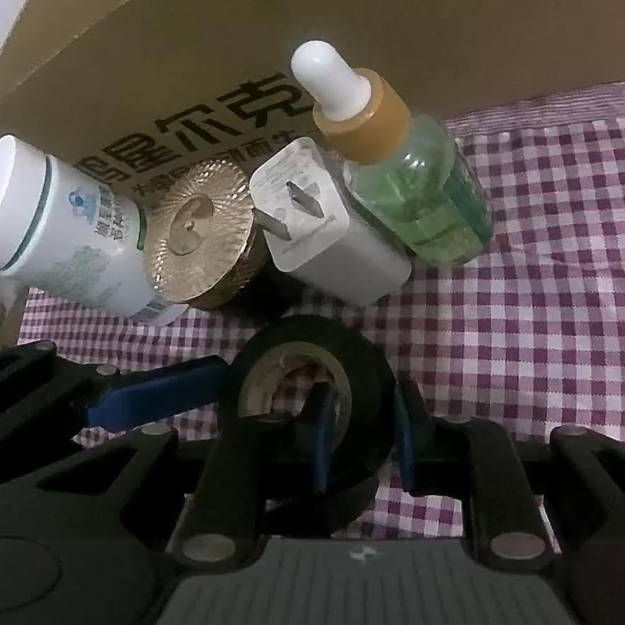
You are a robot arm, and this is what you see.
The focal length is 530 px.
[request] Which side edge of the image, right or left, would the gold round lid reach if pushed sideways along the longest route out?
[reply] right
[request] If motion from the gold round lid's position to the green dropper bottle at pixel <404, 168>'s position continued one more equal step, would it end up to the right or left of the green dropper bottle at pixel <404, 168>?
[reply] right
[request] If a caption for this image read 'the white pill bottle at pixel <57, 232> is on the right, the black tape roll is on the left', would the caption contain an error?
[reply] yes
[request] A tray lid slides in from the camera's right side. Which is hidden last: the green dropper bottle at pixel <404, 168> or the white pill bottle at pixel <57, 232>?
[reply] the white pill bottle
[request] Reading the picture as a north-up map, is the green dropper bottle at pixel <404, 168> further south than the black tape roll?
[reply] no
